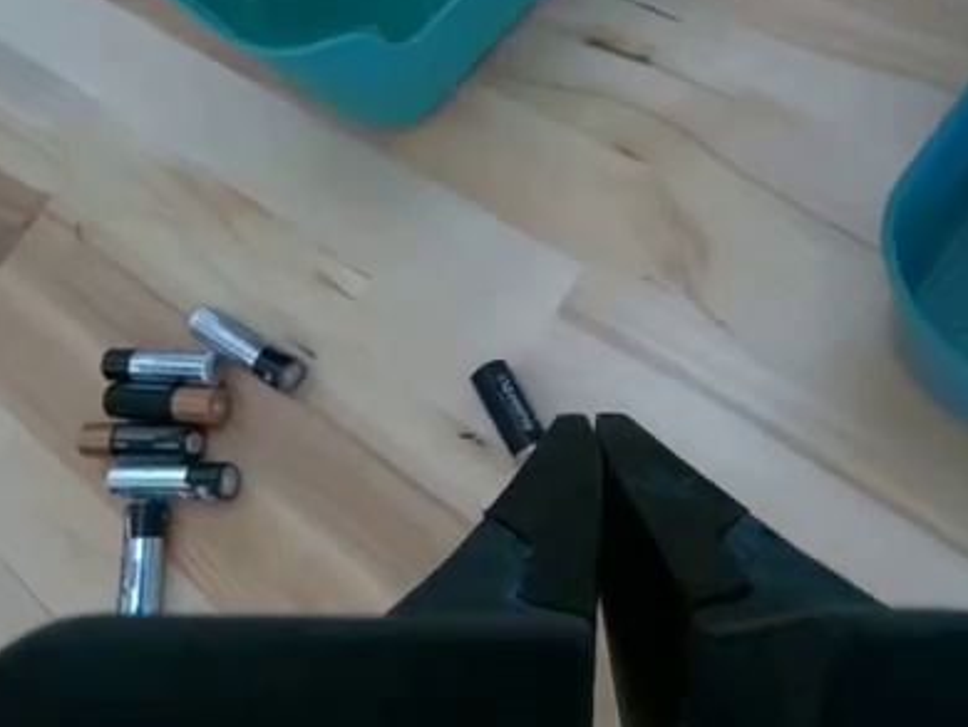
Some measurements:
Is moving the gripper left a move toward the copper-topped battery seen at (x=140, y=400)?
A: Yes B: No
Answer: A
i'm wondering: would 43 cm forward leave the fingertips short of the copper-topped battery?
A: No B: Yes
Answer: A
